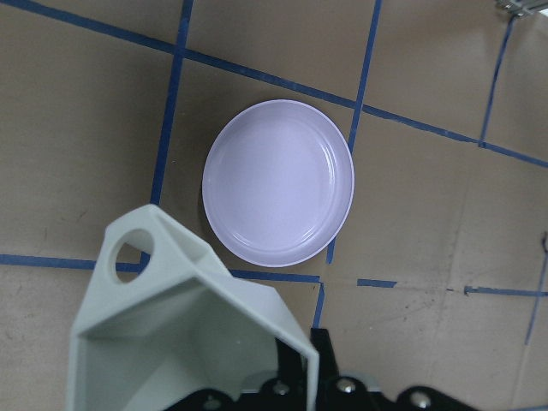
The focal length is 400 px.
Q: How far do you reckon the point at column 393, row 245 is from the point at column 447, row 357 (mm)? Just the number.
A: 228
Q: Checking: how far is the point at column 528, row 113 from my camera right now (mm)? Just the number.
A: 631
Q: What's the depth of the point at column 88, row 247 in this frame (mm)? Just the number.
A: 417
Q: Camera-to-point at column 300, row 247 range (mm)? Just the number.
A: 497
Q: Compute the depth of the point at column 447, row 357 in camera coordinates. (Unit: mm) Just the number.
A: 637
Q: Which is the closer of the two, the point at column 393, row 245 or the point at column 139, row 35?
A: point at column 139, row 35
